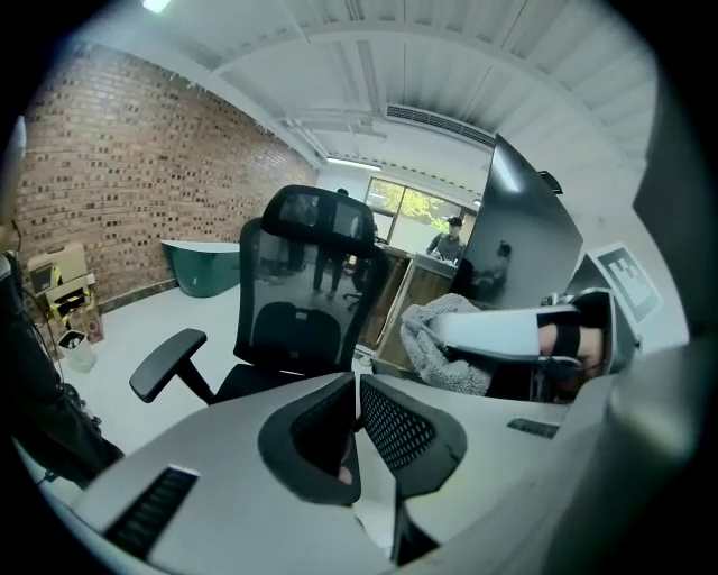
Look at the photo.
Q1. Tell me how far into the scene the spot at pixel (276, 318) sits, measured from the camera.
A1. ~54.8 cm

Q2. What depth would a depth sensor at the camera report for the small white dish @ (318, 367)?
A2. I can't answer that: there isn't a small white dish in the photo.

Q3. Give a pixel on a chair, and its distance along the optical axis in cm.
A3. (304, 304), 56.5 cm

